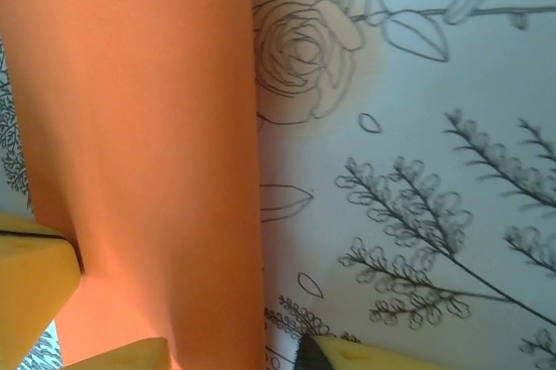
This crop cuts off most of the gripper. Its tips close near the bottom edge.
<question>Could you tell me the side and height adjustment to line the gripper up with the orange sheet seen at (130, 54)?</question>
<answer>Left 0.023 metres, then up 0.065 metres.</answer>
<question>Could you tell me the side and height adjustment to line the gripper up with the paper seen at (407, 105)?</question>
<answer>Right 0.029 metres, then up 0.058 metres.</answer>
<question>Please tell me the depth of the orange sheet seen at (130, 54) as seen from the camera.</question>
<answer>0.083 metres.</answer>
